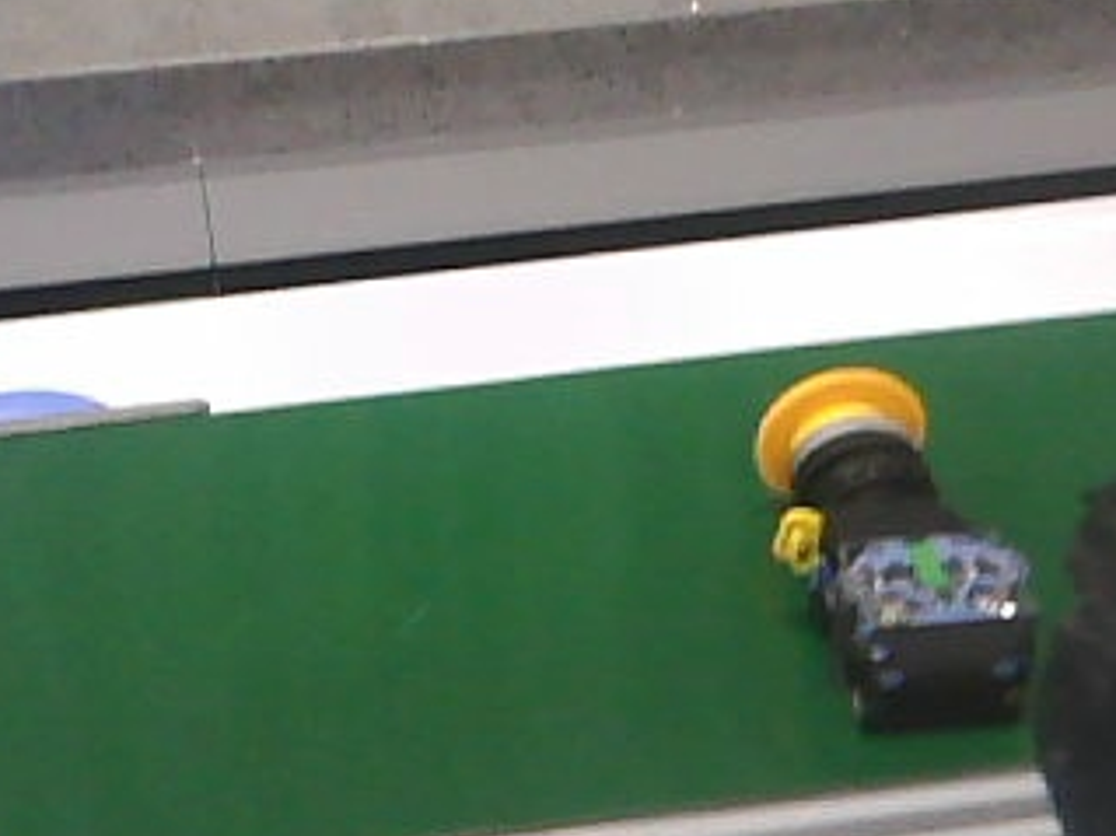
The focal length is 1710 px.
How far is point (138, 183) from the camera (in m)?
0.596
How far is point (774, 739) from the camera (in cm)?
33.2
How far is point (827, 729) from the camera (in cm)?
33.5
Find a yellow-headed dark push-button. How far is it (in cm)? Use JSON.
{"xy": [928, 613], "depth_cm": 32.6}
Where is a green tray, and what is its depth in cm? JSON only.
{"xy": [425, 617], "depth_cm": 36.8}
